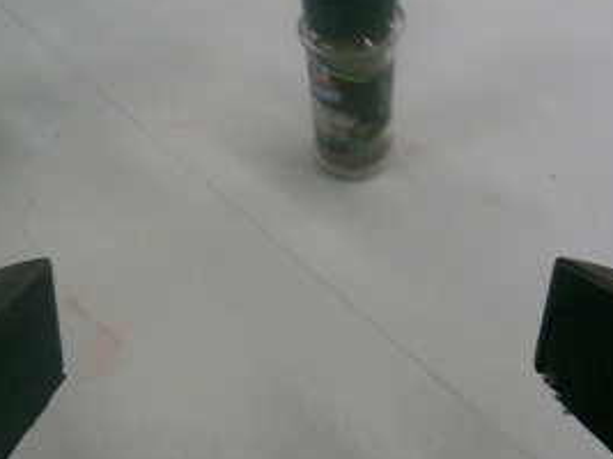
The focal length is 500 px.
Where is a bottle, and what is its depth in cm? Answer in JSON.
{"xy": [352, 21], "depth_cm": 18.4}
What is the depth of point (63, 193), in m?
0.287
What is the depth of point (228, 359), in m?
0.214
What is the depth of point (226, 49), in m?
0.336
